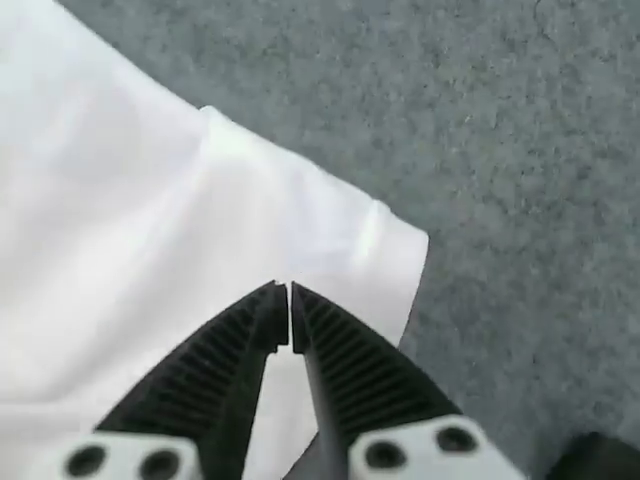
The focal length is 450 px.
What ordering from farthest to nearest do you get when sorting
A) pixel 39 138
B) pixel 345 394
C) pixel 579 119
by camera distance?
pixel 579 119
pixel 39 138
pixel 345 394

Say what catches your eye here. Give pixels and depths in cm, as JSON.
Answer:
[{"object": "white shirt", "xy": [121, 200], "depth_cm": 17.9}]

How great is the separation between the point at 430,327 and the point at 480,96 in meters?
0.103

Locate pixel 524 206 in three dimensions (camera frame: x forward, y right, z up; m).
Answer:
(0.205, 0.094, 0.012)

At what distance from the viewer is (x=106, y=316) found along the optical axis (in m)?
0.182

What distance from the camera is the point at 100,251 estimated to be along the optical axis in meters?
0.179

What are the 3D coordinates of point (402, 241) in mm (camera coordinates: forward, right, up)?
(193, 37, -3)

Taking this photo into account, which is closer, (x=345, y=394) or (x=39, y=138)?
(x=345, y=394)

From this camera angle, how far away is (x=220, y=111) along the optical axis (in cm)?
18.3

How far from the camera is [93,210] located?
0.177 metres

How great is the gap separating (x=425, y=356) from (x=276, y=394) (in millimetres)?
68

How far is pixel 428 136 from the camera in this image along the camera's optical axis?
196mm

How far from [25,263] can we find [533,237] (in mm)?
213

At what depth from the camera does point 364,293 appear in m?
0.194

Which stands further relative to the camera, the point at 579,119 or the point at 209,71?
the point at 579,119

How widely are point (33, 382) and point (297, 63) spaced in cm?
16.5

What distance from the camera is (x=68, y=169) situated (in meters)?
0.175

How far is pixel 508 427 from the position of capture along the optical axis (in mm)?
213
